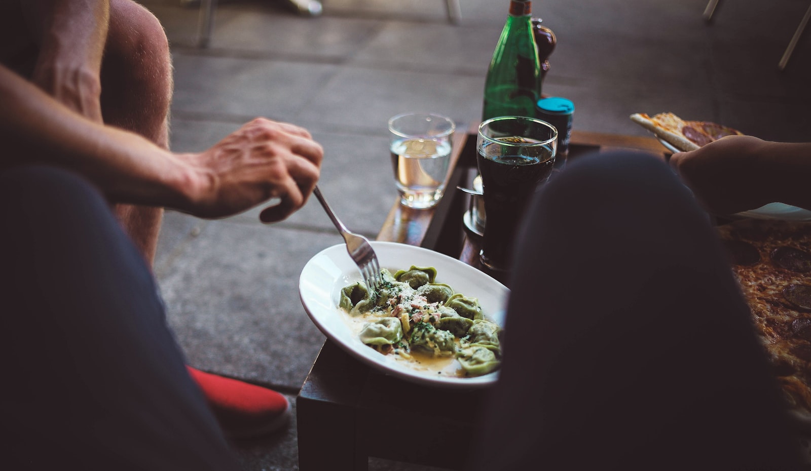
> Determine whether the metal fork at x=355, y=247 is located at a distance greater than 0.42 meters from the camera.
Yes
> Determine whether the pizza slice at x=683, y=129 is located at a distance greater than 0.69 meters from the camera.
Yes
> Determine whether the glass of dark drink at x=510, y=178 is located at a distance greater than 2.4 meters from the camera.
No
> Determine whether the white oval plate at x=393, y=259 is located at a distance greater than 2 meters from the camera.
No
